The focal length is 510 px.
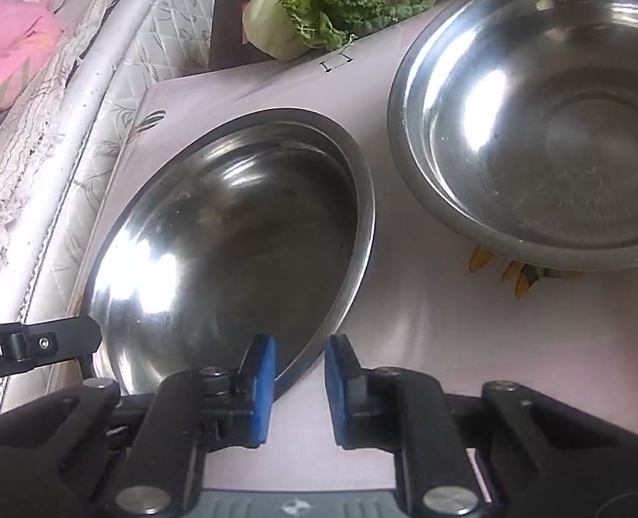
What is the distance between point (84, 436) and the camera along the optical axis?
0.233ft

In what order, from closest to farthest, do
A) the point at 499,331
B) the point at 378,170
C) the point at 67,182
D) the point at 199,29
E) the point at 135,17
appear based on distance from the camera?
1. the point at 499,331
2. the point at 378,170
3. the point at 67,182
4. the point at 135,17
5. the point at 199,29

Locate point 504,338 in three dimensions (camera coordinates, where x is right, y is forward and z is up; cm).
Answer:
(7.1, 19.1, -3.1)

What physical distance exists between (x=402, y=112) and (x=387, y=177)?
5.3cm

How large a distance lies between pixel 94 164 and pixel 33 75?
0.689 feet

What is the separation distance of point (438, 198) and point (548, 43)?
0.112m

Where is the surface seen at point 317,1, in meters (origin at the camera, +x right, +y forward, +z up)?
(0.001, 0.381, 0.204)

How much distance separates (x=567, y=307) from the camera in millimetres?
184

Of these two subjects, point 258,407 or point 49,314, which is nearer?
point 258,407

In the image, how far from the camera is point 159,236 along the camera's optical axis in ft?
0.799

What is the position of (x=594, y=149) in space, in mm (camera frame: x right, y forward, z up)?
(122, 204, 46)

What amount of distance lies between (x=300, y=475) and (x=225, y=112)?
0.883 feet

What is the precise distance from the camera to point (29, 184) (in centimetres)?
44.2

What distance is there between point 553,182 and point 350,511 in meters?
0.189

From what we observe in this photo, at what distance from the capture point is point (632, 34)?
0.197m

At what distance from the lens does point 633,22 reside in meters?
0.195

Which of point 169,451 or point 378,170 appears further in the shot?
point 378,170

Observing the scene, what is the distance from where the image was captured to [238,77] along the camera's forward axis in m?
0.453

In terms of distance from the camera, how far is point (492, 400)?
0.278 ft

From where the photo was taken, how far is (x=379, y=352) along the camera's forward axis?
21.5 centimetres

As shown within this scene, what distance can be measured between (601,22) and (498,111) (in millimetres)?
71

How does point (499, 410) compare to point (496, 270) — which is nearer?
point (499, 410)

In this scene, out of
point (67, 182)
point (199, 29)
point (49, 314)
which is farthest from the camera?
point (199, 29)
